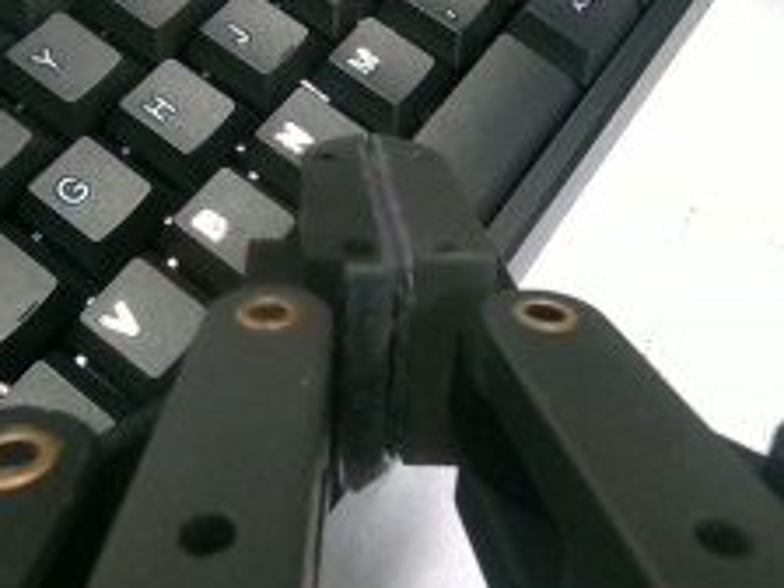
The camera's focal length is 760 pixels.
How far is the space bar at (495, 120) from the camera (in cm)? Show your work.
Actual size ≈ 1.6 cm
Edges: (456, 87), (533, 152)
Apparent size = √((533 − 456)² + (152 − 87)²) = 101 px
Distance from the camera = focal length × actual size ÷ apparent size = 760 × 1.6 ÷ 101 = 12.0 cm
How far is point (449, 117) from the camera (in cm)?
12.2
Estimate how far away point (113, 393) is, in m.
0.101
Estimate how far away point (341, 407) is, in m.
0.083
